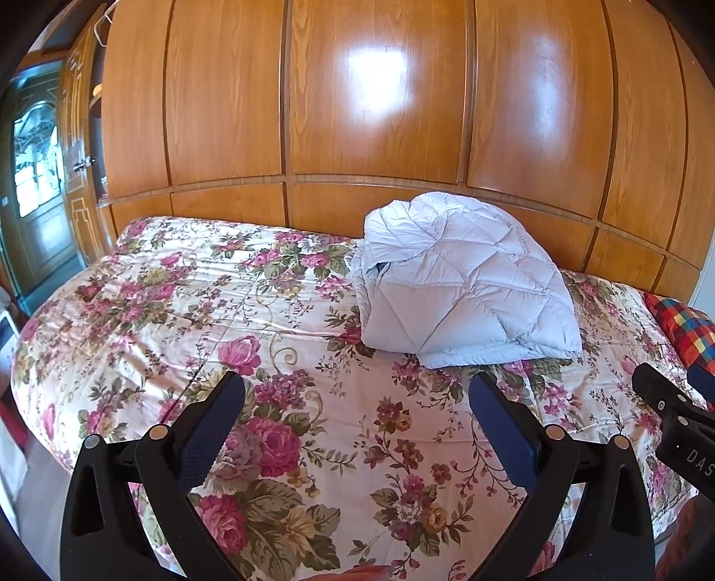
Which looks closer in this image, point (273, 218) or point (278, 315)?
point (278, 315)

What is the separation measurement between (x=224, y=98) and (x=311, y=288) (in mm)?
511

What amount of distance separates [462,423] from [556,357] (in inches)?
7.07

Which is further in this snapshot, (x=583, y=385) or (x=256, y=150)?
(x=256, y=150)

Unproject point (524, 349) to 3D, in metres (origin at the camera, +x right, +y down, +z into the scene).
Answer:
(0.193, 0.058, 0.271)

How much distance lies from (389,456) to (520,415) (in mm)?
165

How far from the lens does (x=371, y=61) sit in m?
0.396

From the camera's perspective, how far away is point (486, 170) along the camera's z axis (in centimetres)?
48.4

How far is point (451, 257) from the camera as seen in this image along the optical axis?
31.6cm

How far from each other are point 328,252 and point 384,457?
1.282ft

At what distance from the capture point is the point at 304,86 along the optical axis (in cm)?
44.4

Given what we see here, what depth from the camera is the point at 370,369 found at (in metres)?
0.297

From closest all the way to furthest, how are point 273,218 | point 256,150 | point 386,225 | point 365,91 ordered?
point 386,225 → point 365,91 → point 256,150 → point 273,218

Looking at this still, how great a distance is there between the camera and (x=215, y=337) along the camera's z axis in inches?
13.09

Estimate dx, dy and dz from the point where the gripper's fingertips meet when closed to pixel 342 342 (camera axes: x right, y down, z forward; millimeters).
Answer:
(-15, 18, 201)

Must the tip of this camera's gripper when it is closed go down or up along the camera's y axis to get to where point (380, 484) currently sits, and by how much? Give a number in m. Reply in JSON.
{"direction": "down", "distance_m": 0.113}

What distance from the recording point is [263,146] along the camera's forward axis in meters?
0.533

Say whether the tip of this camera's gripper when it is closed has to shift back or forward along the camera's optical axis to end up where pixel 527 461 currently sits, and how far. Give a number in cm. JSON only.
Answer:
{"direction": "back", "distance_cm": 7.2}

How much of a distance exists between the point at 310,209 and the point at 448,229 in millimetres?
354

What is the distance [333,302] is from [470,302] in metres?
0.198

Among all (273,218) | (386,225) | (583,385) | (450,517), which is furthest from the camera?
(273,218)

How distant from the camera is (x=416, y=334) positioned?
0.900ft

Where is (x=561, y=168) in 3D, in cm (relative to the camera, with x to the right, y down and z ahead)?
(45.0, -28.4, 43.1)

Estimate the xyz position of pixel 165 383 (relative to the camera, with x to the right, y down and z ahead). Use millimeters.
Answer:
(-222, 99, 257)

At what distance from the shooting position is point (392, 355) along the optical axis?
31.6 centimetres

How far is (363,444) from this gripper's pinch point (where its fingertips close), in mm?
128
